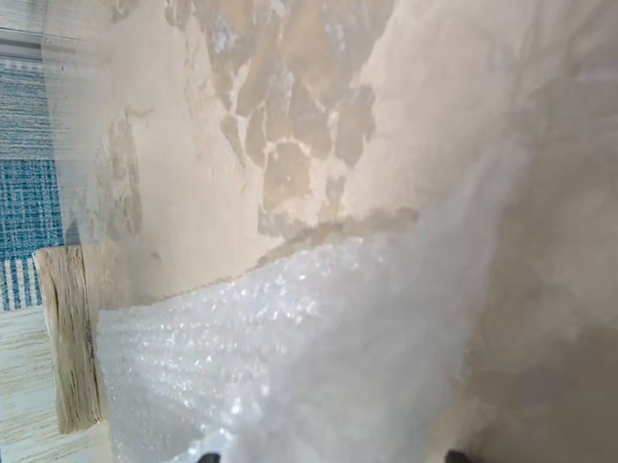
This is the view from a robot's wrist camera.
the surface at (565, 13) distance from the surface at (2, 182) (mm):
787
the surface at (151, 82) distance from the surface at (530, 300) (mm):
235
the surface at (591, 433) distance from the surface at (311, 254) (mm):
85
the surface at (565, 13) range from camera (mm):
70
